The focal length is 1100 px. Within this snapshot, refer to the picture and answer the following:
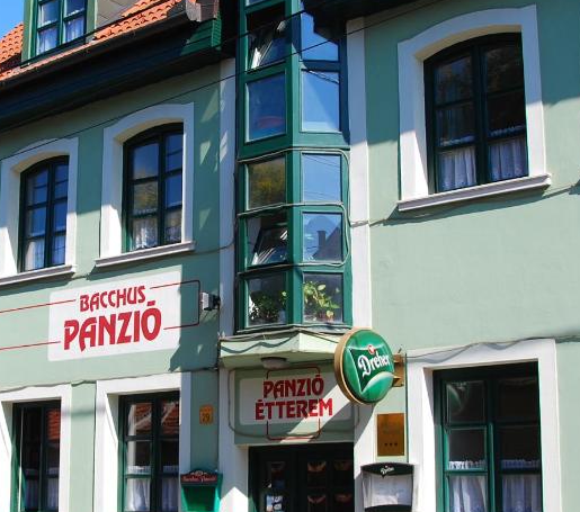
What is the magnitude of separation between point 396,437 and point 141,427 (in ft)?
12.8

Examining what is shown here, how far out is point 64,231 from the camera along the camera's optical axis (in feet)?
48.6

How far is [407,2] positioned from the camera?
11.6 metres

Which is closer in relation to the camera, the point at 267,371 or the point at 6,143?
the point at 267,371

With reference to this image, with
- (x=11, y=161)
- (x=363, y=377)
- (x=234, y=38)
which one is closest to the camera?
(x=363, y=377)

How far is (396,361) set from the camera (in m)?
11.0

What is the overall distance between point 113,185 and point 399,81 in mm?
4377

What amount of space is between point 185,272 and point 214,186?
3.58 ft

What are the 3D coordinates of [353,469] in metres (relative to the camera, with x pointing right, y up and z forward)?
(0.67, -2.28, 11.62)

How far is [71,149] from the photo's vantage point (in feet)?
48.4

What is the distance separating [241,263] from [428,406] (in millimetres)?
2696

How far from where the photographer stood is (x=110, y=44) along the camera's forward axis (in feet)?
45.8

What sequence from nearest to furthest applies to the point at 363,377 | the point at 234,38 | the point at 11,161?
the point at 363,377, the point at 234,38, the point at 11,161

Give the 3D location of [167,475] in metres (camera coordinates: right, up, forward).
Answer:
(-1.48, -2.64, 13.10)

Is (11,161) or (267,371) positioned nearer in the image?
(267,371)

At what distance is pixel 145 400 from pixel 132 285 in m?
1.43

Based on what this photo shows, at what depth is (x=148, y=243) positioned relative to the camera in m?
13.9

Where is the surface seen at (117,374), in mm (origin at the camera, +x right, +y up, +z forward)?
(-2142, -1470, 13564)

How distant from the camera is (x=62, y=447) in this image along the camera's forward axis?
1398cm

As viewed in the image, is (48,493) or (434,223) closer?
(434,223)

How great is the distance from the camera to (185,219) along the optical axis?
13.2m

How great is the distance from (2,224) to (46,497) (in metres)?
3.86

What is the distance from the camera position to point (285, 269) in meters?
11.6
